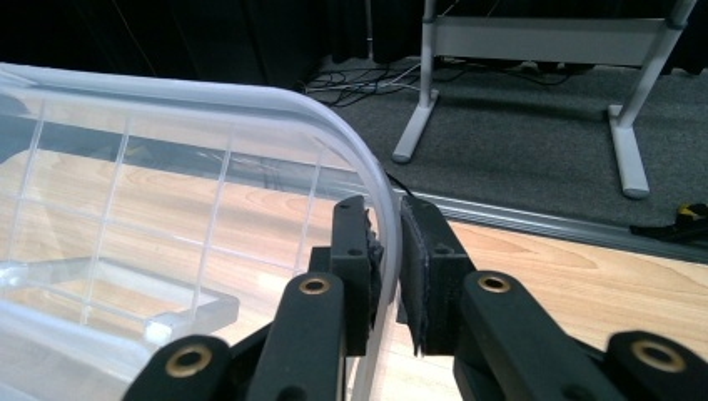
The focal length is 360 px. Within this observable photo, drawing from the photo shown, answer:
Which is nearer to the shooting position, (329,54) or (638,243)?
(638,243)

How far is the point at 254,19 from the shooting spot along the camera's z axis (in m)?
1.304

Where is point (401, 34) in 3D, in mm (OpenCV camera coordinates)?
(245, -843, 1835)

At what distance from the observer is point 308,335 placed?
0.057 metres

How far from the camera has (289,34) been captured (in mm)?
1573

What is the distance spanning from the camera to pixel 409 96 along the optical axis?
171.0 centimetres

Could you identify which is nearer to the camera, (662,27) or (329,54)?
(662,27)

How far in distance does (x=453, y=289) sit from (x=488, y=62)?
1950 millimetres

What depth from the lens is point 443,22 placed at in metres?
1.363

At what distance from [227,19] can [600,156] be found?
1418mm

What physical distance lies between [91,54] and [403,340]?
4.721 ft

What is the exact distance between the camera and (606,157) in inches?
50.89

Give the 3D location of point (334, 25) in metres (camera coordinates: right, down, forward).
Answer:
(-0.096, -0.907, 1.880)

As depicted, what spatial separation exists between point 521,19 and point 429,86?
403 millimetres

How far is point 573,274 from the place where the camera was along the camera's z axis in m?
0.288

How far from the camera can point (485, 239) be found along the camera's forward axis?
321 millimetres

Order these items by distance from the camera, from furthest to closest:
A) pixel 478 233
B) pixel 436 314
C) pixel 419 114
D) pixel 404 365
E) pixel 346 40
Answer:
pixel 346 40, pixel 419 114, pixel 478 233, pixel 404 365, pixel 436 314

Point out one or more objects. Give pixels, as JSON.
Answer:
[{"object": "lid", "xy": [169, 167]}]
